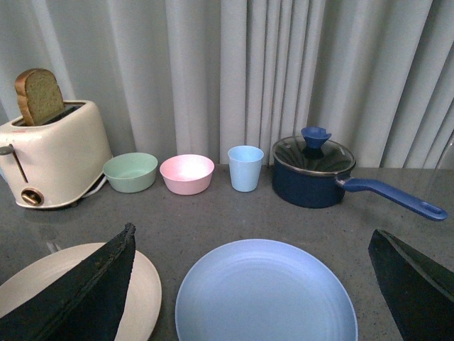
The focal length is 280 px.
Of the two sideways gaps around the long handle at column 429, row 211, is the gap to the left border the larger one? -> yes
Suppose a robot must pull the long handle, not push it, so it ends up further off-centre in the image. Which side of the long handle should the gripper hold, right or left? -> right
